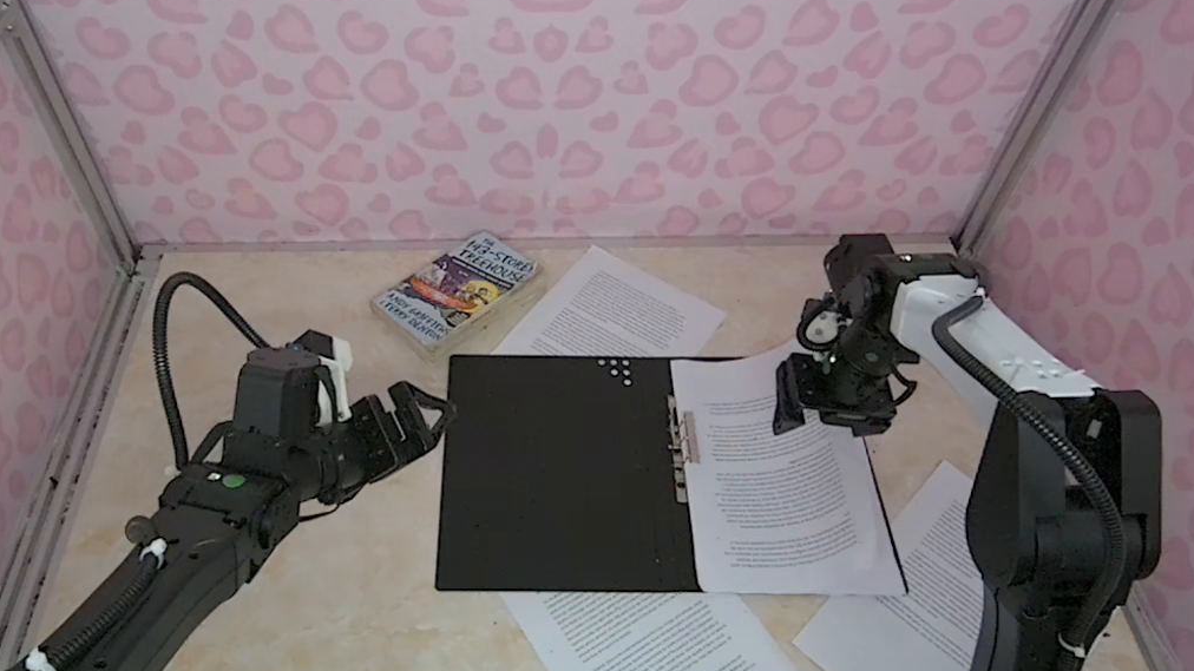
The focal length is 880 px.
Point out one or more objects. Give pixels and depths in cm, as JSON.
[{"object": "colourful paperback book", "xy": [461, 284], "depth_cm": 115.9}]
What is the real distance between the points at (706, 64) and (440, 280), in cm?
42.7
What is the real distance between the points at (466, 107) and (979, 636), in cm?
78.4
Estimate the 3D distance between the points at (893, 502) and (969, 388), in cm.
38.2
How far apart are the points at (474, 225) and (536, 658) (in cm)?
60.2
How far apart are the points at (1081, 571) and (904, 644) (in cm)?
37.5
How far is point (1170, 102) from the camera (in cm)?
90.8
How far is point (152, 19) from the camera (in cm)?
100.3
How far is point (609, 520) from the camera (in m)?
0.96
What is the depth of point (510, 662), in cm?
87.5
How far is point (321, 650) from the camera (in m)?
0.88
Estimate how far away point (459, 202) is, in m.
1.22
